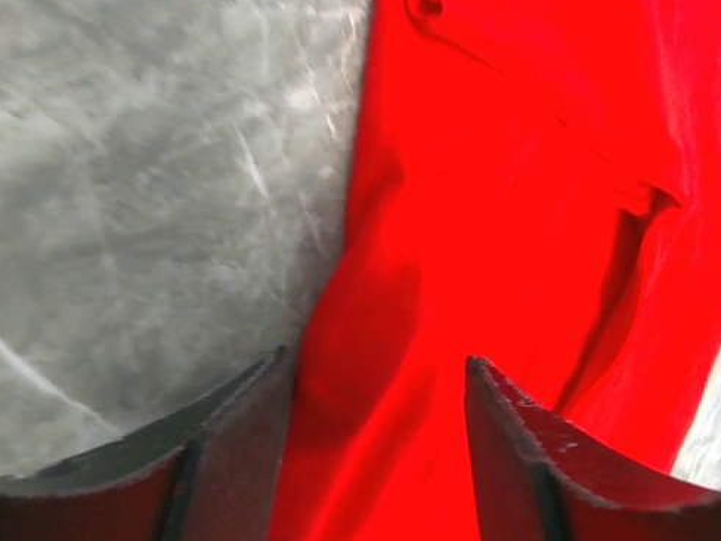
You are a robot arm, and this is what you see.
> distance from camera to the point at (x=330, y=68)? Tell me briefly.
About 5.9 inches.
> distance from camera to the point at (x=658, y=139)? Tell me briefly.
About 8.2 inches.
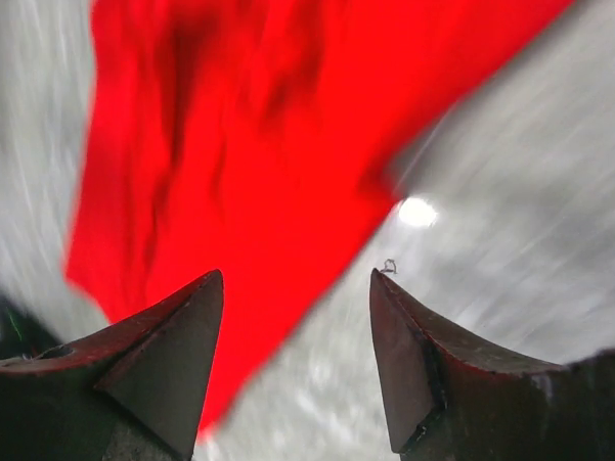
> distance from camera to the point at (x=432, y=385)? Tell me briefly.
About 2.8 inches.
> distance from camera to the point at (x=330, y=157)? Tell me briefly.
About 8.0 inches.
